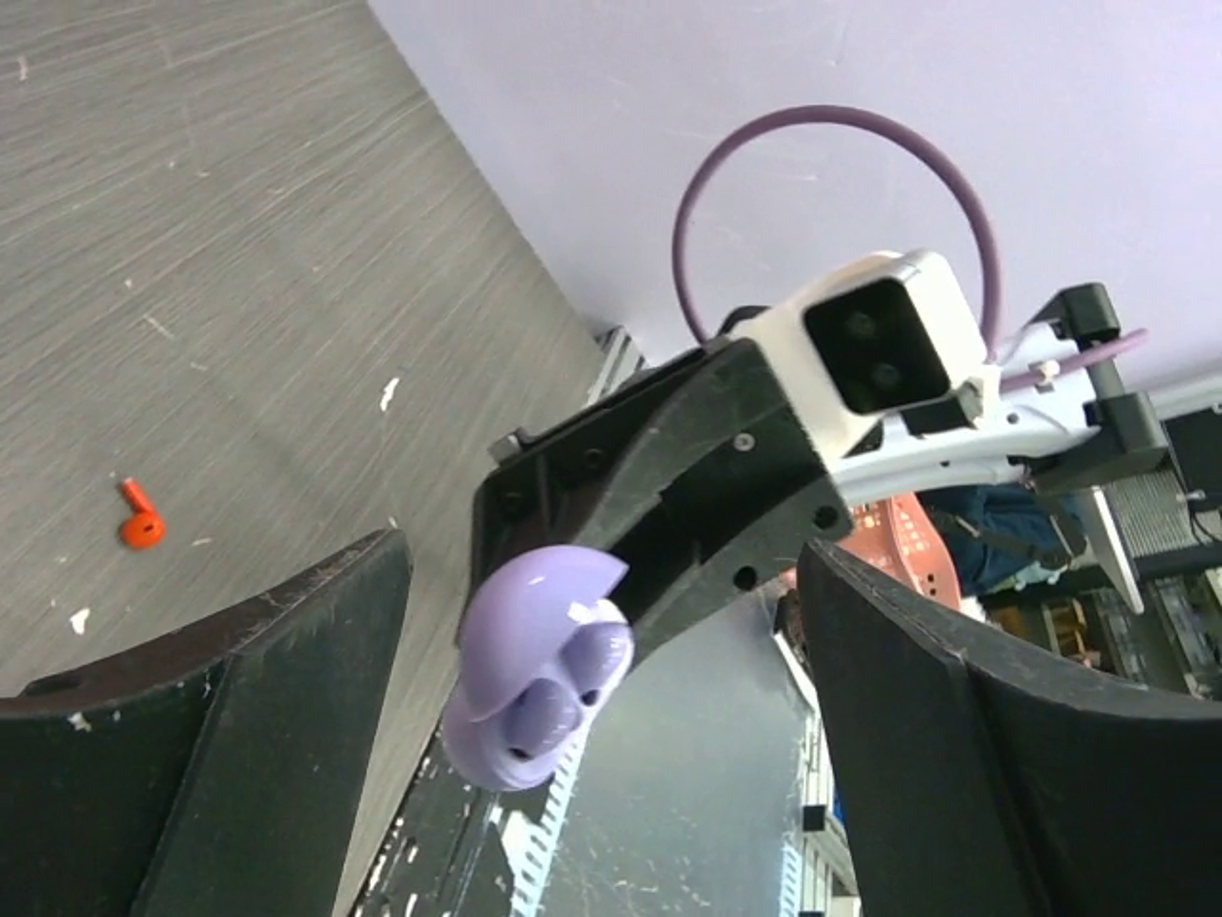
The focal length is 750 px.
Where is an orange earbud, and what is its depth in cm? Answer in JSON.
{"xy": [142, 530], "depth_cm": 33.6}
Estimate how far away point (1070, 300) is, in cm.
38.0
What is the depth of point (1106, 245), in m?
0.655
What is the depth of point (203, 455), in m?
0.381
